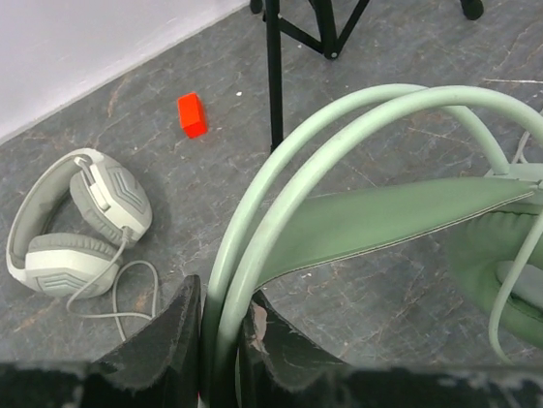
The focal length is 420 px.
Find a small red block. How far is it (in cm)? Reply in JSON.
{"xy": [192, 111], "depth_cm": 52.8}
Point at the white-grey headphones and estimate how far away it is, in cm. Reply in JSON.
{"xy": [60, 262], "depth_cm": 42.0}
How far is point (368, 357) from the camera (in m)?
0.37
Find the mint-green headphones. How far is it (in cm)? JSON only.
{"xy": [539, 215], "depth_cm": 15.8}
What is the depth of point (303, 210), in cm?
13.4
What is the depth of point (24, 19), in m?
0.57
